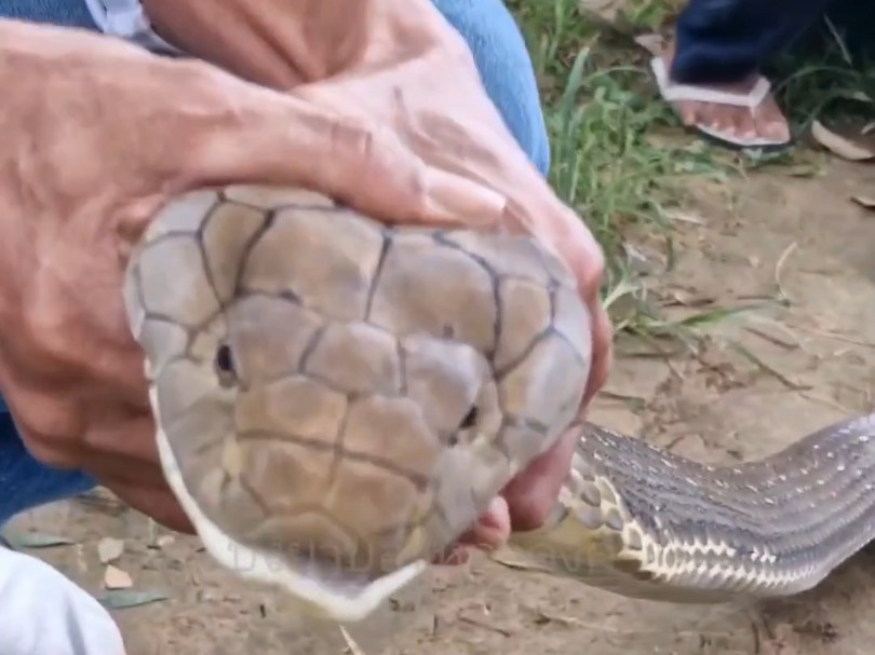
What's the flip flop sandal's width?
Approximately 0.11 metres.
Work out how far the flip flop sandal is from the camera's viewpoint.
Approximately 2.81 metres.
